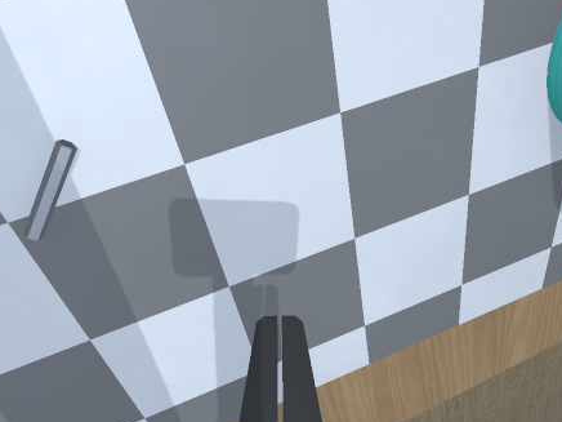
* **the driver bit at [49, 190] forward distance from tips along the tool axis:** 4.4 cm.
* **distance, fingertips to the point at [177, 298]:** 8.3 cm.
* **distance from fingertips to the point at [236, 182]:** 6.8 cm.
* **gripper tip distance to the point at [514, 165]:** 15.2 cm.
